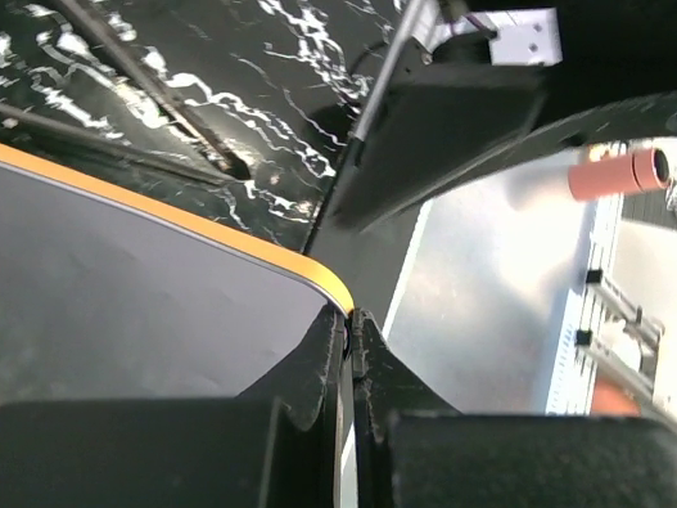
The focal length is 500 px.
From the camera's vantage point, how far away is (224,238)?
0.434 feet

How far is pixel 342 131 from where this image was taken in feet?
1.791

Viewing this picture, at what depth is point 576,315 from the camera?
789mm

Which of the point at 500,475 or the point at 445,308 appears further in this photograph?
the point at 445,308

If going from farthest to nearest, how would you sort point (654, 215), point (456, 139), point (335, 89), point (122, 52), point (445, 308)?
point (654, 215) > point (445, 308) > point (335, 89) > point (122, 52) > point (456, 139)

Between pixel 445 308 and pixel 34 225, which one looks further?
pixel 445 308

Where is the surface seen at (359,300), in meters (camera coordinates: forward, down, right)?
(0.532, 0.049, 0.022)

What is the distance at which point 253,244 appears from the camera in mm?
134

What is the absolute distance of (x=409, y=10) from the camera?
0.628 m

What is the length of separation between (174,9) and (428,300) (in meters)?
0.404

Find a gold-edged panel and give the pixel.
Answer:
(96, 286)

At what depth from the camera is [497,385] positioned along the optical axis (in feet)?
2.170

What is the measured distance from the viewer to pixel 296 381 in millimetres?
89

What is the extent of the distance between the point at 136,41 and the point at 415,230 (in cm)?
34.7

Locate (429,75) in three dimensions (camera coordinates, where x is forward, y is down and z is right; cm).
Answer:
(18.7, -6.7, 3.5)

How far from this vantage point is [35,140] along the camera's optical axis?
372 millimetres

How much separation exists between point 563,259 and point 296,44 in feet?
1.760

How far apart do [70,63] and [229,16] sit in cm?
15.6
